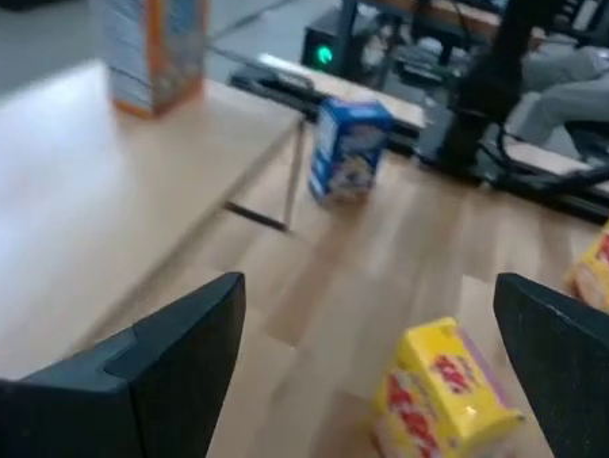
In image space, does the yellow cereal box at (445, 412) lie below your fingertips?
Yes.
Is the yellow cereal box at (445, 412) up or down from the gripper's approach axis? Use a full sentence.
For pointing at the yellow cereal box at (445, 412), the required vertical shift in the end effector's frame is down.
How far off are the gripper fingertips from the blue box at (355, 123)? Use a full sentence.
The straight-line distance between the gripper tips and the blue box at (355, 123) is 38.7 cm.
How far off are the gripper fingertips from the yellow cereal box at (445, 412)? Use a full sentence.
The straight-line distance between the gripper tips and the yellow cereal box at (445, 412) is 16.9 cm.
